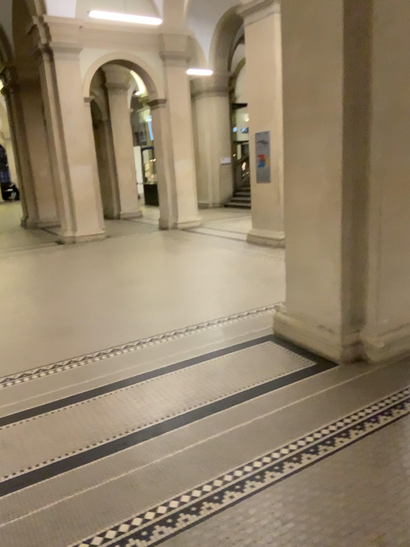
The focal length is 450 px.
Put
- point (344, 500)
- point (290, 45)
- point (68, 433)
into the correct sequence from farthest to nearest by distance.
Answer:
point (290, 45) → point (68, 433) → point (344, 500)

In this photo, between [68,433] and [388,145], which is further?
[388,145]

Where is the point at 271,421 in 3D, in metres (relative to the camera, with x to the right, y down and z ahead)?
(0.41, 0.93, 2.72)

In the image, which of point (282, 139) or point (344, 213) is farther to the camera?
point (282, 139)

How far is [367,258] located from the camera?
3.39 meters

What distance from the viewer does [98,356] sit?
383cm

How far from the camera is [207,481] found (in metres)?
2.24

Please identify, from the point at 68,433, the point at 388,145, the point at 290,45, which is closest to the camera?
the point at 68,433

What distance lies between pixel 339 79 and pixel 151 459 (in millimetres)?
2774

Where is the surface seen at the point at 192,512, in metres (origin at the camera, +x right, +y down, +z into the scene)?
(-0.05, 1.11, 2.03)

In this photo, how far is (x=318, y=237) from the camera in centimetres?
356

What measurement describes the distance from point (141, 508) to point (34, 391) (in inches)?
61.2

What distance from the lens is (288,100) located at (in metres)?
3.58

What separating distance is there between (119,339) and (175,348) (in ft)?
1.94

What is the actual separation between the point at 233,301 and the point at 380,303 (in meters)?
1.90

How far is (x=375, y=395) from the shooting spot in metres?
2.94

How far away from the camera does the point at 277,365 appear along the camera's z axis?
11.4 ft

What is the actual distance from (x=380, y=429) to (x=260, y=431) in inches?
27.0

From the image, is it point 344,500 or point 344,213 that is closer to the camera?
point 344,500

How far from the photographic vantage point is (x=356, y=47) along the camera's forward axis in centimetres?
313

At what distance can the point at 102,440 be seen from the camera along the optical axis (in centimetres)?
263

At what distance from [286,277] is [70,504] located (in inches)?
96.5

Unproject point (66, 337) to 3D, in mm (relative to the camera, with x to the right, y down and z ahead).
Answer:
(-1317, 669, 4289)
